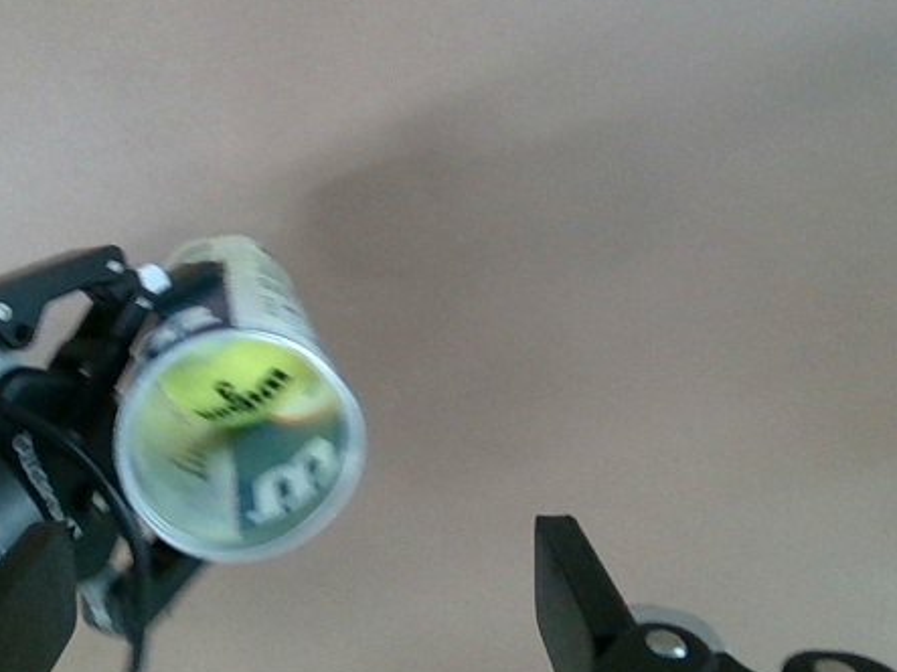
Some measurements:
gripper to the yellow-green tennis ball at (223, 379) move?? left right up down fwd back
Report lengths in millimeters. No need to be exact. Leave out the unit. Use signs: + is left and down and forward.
[34, -3, 105]

